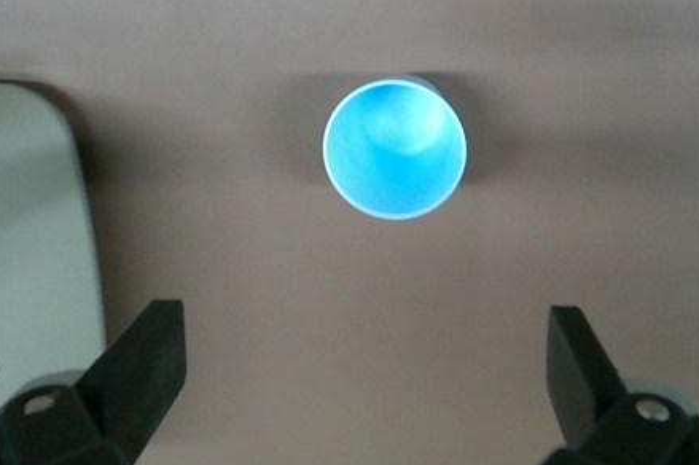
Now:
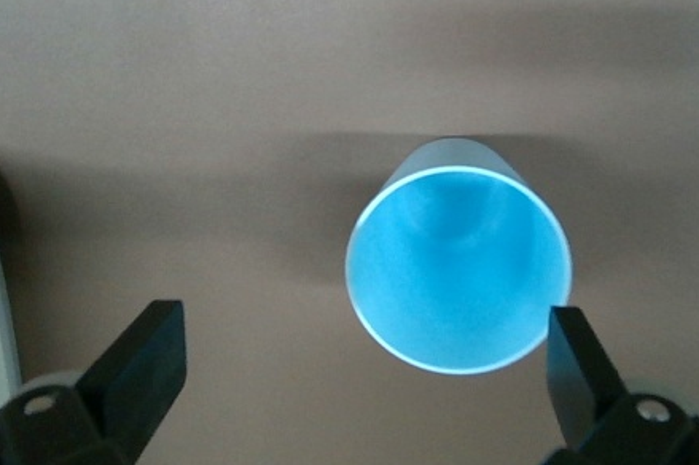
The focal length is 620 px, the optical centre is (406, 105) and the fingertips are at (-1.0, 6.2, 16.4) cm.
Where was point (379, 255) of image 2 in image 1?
[349, 153]
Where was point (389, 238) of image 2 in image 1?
[357, 144]
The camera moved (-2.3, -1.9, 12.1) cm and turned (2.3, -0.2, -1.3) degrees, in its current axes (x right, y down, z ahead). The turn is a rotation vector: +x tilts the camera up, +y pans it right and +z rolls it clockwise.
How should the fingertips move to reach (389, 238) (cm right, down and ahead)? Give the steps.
In image 1: (357, 144)
Lens distortion: small
Without the rotation = (357, 144) rotated by (-2.3, 0.2, 1.3) degrees = (358, 168)
Parallax in y = 168 - 238 = -70 px
Pixels from centre = 168 - 105 = 63 px
Depth = (focal length * move down - pixels from centre * move ahead) / parallax = (620 * (-1.9) - 63 * 12.1) / (-70) = (-1178 - 762.3) / (-70) = -1940.3 / (-70) = 27.7 cm
Right of the camera = (x - centre x) * depth / focal length = (389 - 406) * 27.7 / 620 = -0.8 cm
Down from the camera = (y - centre y) * depth / focal length = (238 - 105) * 27.7 / 620 = 5.9 cm
From the fingertips = (right, down, depth) - fingertips = (-0.8, 5.9, 27.7) - (-1.0, 6.2, 16.4) = (0.2, -0.3, 11.3) cm
Between the fingers? no
